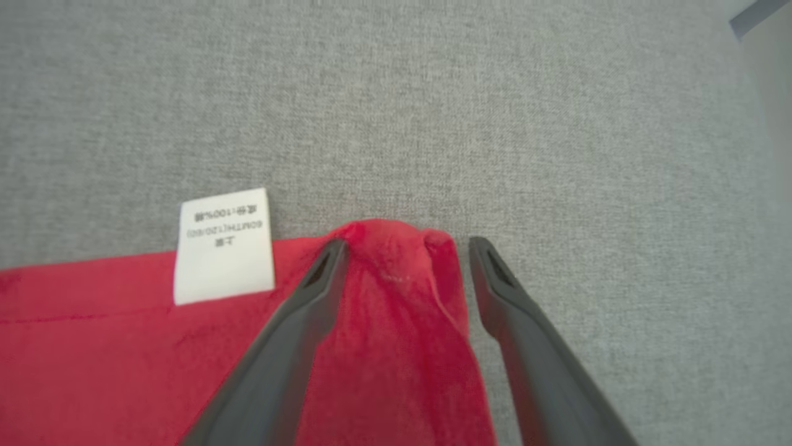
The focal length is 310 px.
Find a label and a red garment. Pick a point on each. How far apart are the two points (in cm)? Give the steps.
Label: pixel (224, 253), depth ≈ 9.2 cm
Red garment: pixel (119, 360), depth ≈ 8.2 cm
Offset across the image ≈ 3.9 cm
Depth offset = 9.2 - 8.2 = 1.0 cm
Total distance = sqrt(offset across the image^2 + depth offset^2) = sqrt(3.9^2 + 1.0^2) = 4.0 cm
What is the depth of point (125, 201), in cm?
9.0
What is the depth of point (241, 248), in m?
0.093
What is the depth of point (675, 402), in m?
0.115
